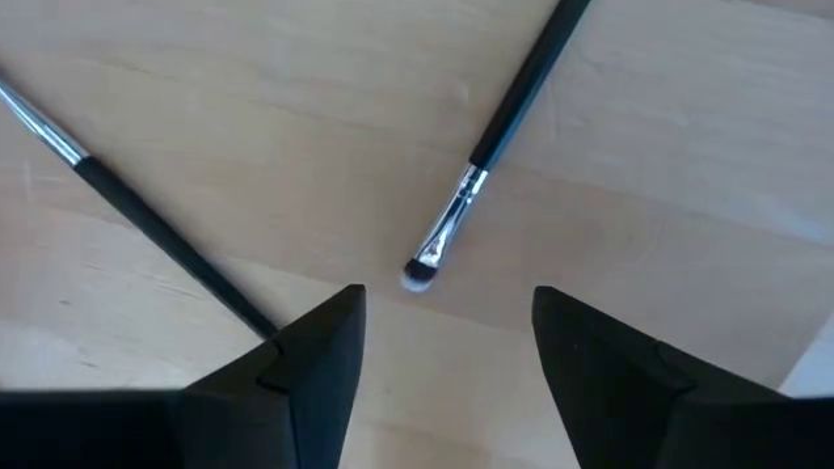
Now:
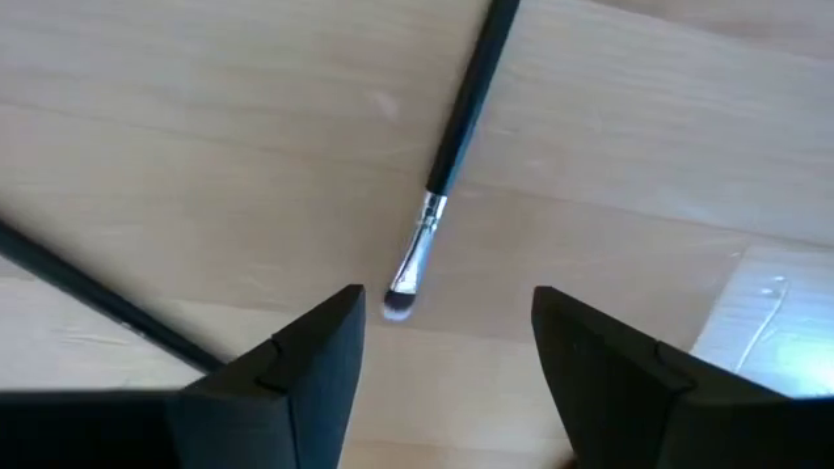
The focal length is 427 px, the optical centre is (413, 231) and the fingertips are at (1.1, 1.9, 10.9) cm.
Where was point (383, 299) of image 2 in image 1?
[404, 266]
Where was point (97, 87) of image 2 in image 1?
[205, 58]
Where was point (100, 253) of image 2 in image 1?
[187, 211]
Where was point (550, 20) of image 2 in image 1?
[634, 6]
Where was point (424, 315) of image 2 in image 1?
[445, 295]
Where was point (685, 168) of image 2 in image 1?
[783, 172]
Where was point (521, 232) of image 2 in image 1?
[573, 223]
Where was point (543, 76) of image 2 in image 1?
[620, 64]
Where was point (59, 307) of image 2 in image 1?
[152, 256]
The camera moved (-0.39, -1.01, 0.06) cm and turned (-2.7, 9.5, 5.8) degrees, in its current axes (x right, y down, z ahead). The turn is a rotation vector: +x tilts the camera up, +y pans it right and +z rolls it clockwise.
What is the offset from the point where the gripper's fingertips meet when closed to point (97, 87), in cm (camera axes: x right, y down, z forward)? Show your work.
Match in image 1: (205, 58)
Lens distortion: small
Corrected for the turn = (205, 58) rotated by (2.7, -9.5, -5.8) degrees = (82, 42)
Disparity in y = 42 − 87 = -45 px
Pixels from centre = 42 − 231 = -189 px
Depth = (focal length × move down − pixels from centre × move ahead) / disparity = (427 × (-1.01) − (-189) × 0.06) / (-45) = (-431.27 − (-11.34)) / (-45) = -419.93 / (-45) = 9.3 cm
Right of the camera = (x − centre x) × depth / focal length = (97 − 413) × 9.3 / 427 = -6.9 cm
Down from the camera = (y − centre y) × depth / focal length = (87 − 231) × 9.3 / 427 = -3.1 cm
From the fingertips = (right, down, depth) − fingertips = (-6.9, -3.1, 9.3) − (1.1, 1.9, 10.9) = (-8.0, -5.0, -1.6) cm
Would the fingertips close on that exact spot? no
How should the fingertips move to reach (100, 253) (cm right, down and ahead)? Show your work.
Match in image 1: (187, 211)
Lens distortion: small
Corrected for the turn = (187, 211) rotated by (2.7, -9.5, -5.8) degrees = (84, 217)
Disparity in y = 217 − 253 = -36 px
Pixels from centre = 217 − 231 = -14 px
Depth = (focal length × move down − pixels from centre × move ahead) / disparity = (427 × (-1.01) − (-14) × 0.06) / (-36) = (-431.27 − (-0.84)) / (-36) = -430.43 / (-36) = 12.0 cm
Right of the camera = (x − centre x) × depth / focal length = (100 − 413) × 12.0 / 427 = -8.8 cm
Down from the camera = (y − centre y) × depth / focal length = (253 − 231) × 12.0 / 427 = 0.6 cm
From the fingertips = (right, down, depth) − fingertips = (-8.8, 0.6, 12.0) − (1.1, 1.9, 10.9) = (-9.9, -1.3, 1.1) cm
Would the fingertips close on that exact spot? no
